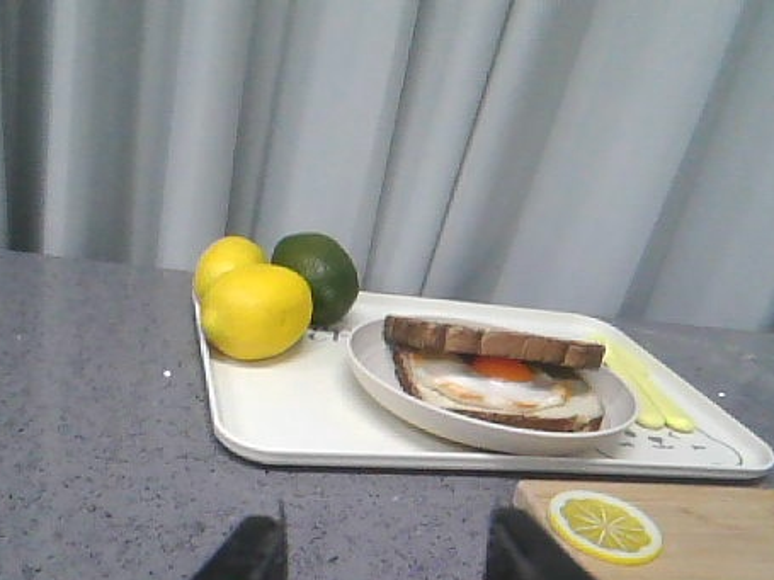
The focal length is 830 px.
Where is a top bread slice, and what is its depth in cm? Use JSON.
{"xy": [417, 332], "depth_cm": 53.1}
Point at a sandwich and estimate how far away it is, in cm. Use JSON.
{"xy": [495, 375], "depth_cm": 54.0}
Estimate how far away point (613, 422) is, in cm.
54.4
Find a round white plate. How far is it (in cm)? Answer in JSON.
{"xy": [616, 398], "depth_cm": 56.1}
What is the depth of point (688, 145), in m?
0.80
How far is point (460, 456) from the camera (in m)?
0.48
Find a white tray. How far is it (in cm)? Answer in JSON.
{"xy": [288, 409], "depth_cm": 51.3}
